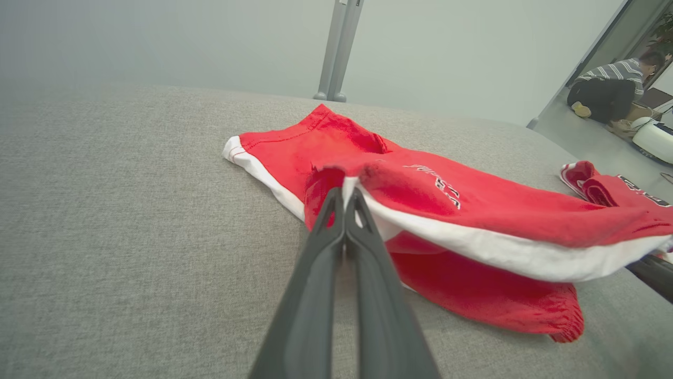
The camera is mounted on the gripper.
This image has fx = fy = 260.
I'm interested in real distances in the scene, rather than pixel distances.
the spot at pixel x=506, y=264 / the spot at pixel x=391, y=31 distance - 68.4 centimetres
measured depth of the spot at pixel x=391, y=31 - 65.9 centimetres
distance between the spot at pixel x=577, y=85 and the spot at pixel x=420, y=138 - 321.4 centimetres
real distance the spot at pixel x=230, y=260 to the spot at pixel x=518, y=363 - 20.2 centimetres
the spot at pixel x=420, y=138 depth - 34.3 centimetres
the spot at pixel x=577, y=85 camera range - 243.8 centimetres
